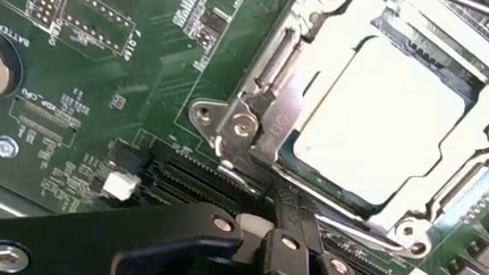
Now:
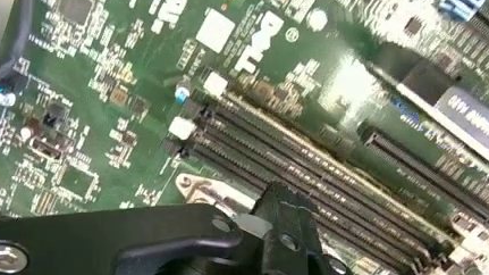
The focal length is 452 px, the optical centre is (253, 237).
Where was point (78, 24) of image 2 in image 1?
out of view
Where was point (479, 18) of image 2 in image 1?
out of view
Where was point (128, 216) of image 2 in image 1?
on the gripper
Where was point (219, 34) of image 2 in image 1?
out of view
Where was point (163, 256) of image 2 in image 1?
on the gripper
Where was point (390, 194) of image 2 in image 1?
out of view
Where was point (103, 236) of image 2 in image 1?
on the gripper
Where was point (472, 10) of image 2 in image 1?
out of view
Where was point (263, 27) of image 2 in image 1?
out of view
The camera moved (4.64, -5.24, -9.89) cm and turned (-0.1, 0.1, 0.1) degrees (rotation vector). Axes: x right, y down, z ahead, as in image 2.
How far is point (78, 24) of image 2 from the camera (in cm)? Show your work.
In image 1: out of view, so can't triangulate
Estimated depth ~ 18.4 cm
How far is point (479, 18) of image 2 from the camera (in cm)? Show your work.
In image 1: out of view, so can't triangulate
Estimated depth ~ 17.8 cm
